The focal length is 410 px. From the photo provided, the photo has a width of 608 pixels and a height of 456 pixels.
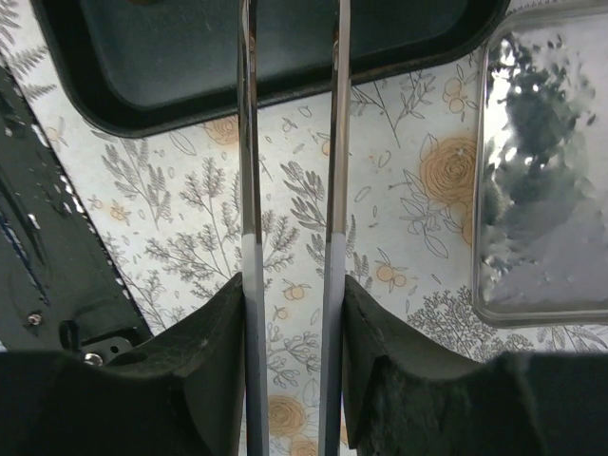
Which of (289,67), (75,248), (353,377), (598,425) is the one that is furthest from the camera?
(75,248)

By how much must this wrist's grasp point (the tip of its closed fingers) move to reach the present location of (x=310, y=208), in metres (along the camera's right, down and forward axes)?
(0.007, -0.032, 0.112)

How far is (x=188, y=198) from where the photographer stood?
0.873 feet

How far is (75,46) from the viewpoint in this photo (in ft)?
0.751

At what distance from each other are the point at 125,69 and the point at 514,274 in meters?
0.270

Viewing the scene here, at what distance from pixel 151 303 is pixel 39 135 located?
133mm

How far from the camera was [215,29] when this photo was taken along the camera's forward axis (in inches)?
9.15

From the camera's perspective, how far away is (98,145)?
26.0 cm

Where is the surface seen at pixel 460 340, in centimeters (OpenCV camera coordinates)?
(10.7, 7.7, 28.2)

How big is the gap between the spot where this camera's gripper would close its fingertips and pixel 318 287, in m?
0.131

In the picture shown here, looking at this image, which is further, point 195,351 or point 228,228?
point 228,228

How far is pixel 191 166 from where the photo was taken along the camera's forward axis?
259 millimetres

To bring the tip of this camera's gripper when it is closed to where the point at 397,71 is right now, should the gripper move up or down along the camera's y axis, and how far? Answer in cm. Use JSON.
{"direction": "up", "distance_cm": 10.0}

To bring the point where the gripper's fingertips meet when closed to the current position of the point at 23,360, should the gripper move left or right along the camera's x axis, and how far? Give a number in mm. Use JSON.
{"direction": "left", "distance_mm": 20}

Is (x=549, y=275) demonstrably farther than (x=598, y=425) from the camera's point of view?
Yes

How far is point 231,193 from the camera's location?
263 millimetres

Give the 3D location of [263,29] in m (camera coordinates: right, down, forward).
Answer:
(-0.023, -0.111, 0.231)

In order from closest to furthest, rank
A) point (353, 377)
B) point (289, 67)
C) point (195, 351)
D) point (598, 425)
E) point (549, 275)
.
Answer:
point (598, 425)
point (195, 351)
point (353, 377)
point (289, 67)
point (549, 275)

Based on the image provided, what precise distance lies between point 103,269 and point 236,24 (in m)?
0.186

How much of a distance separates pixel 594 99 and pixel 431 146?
0.089m

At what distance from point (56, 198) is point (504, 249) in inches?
11.60

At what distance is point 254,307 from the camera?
118 millimetres

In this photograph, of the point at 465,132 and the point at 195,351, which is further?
the point at 465,132

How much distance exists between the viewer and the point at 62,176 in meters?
0.268

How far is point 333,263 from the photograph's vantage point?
4.66 inches

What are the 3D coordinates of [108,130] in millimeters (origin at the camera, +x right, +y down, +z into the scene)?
(-111, -55, 231)

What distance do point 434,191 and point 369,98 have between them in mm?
69
